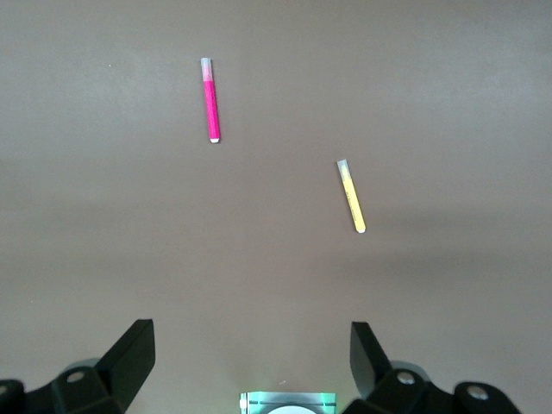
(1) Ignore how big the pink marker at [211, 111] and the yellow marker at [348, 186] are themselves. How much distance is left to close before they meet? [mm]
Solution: 202 millimeters
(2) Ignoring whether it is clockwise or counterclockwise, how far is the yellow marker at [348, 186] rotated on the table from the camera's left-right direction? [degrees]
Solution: 72 deg
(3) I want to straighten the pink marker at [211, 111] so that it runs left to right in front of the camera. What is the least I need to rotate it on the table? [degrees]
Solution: 85 deg
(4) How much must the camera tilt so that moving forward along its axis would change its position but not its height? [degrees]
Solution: 78 deg
